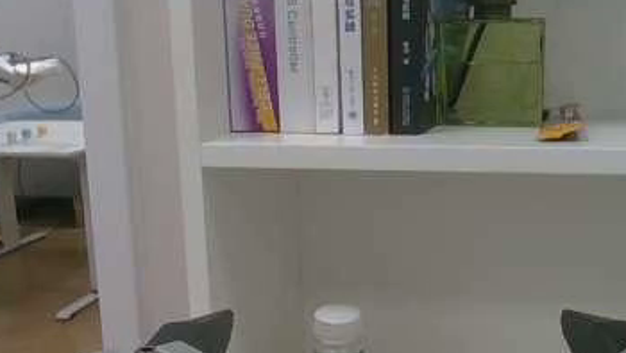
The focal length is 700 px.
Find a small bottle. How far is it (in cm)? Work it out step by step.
Location: (337, 323)
Edge pixels: (313, 344), (363, 344)
Size in the image = 363 - 313 = 50 px
Real size ≈ 4.0 cm
Distance from the camera = focal length * real size / size in the image = 700 * 4.0 / 50 = 56.0 cm
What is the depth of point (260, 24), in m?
0.567
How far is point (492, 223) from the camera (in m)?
0.739
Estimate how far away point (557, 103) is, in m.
0.702
